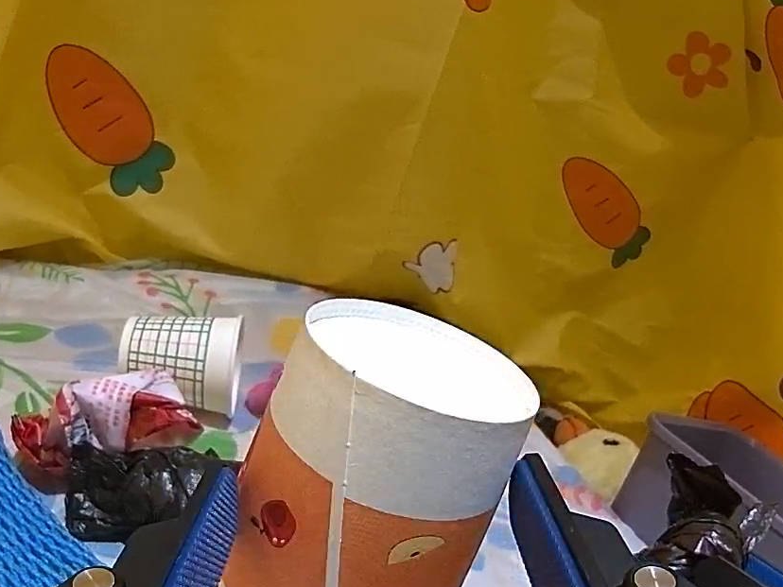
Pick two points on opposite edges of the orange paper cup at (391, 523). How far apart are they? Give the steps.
Real size ≈ 5.1 cm
Endpoints: (245, 462), (473, 558)
Apparent size = sqrt((473 - 245)^2 + (558 - 462)^2) = 247 px
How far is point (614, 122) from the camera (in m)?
0.597
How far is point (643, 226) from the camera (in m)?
0.663
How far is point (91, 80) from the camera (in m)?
0.436
